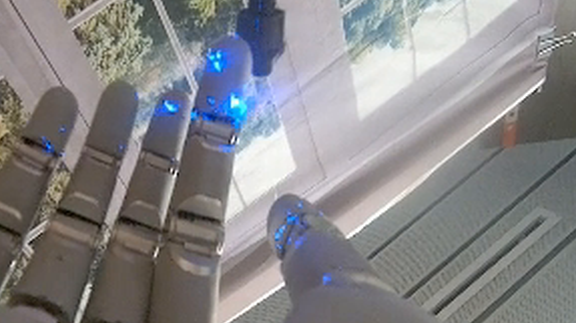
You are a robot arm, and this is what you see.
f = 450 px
- what is distance of the spot at (1, 133) to the camera
Measure in m. Digits only.
= 0.51
- what is distance of the spot at (302, 181) to the camera
Measure in m. Digits only.
= 0.86
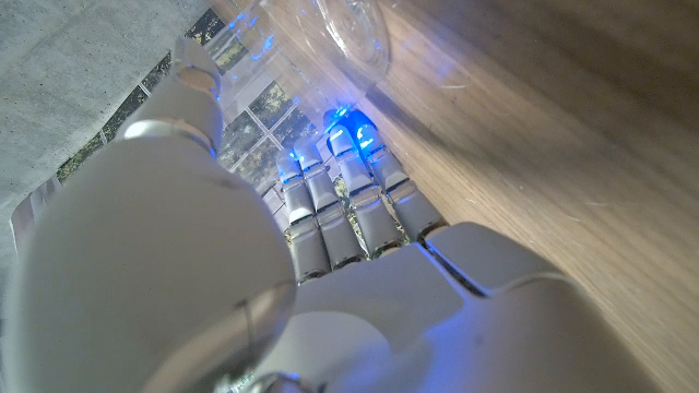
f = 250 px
- what is distance of the spot at (585, 143) to the camera
Measure in m. Digits only.
= 0.08
- what is distance of the spot at (405, 93) to the camera
Measure in m. Digits only.
= 0.15
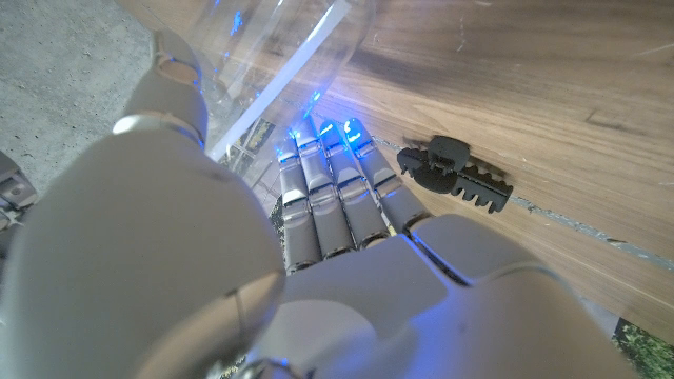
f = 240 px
- what is distance of the spot at (558, 23) to the camera
Measure in m. Digits only.
= 0.09
- what is distance of the spot at (522, 17) to the camera
Measure in m. Digits only.
= 0.10
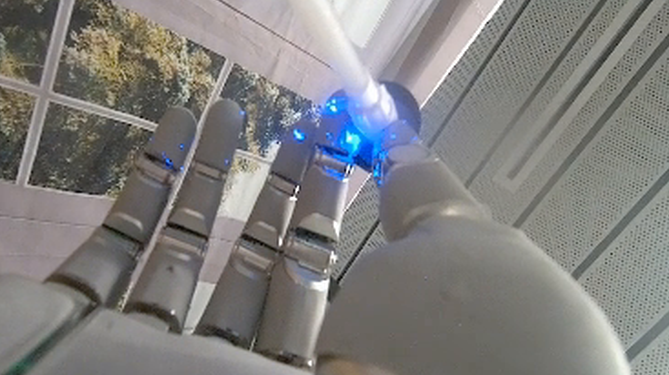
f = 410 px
- what is distance of the spot at (245, 161) to the camera
Measure in m. Digits only.
= 0.65
- what is distance of the spot at (190, 75) to the camera
Measure in m. Digits only.
= 0.53
